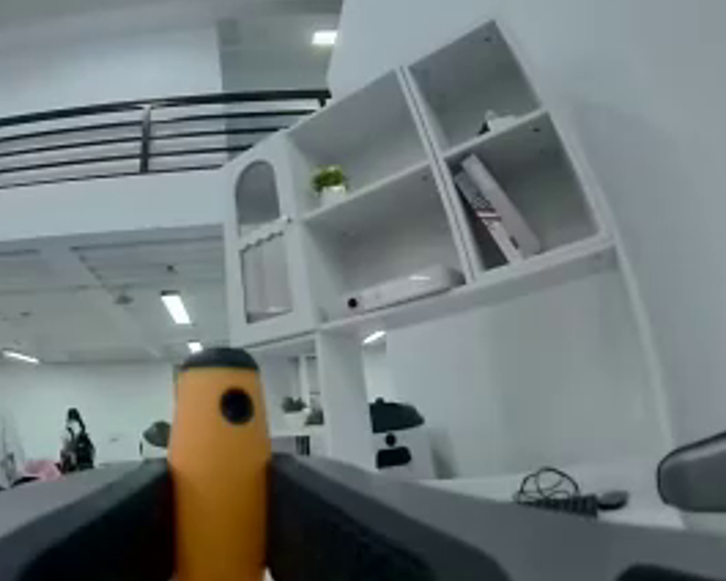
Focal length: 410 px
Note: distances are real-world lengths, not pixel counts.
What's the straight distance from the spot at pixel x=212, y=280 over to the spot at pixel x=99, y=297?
123 cm

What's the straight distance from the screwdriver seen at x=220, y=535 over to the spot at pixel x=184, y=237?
305 cm

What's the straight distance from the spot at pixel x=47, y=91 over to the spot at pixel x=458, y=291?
403 cm

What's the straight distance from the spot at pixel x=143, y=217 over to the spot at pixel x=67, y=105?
162 cm

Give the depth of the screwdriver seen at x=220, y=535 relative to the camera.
10 cm

